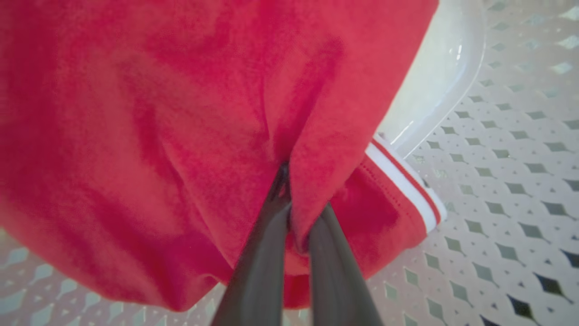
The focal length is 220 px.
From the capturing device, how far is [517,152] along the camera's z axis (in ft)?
0.294

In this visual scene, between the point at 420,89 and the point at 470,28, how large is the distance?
3.9cm

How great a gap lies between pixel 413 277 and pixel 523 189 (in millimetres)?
57

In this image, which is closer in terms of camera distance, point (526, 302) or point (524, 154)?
point (526, 302)

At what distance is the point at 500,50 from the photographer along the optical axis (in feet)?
0.343

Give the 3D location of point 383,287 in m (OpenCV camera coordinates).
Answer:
(0.046, 0.064, 0.105)

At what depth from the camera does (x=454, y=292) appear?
0.273ft

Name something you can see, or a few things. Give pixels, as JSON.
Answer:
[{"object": "clothing", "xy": [158, 112]}]

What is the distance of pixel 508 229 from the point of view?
3.17 inches

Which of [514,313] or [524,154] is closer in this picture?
[514,313]

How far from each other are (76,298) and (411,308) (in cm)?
15.3

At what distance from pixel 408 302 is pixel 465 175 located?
0.209 ft

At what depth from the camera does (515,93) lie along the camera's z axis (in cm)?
9.8

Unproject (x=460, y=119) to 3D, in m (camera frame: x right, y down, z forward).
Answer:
(0.093, -0.020, 0.117)

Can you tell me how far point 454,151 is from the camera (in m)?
0.111

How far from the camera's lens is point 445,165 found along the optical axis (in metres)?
0.112

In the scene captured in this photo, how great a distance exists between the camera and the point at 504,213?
0.274ft
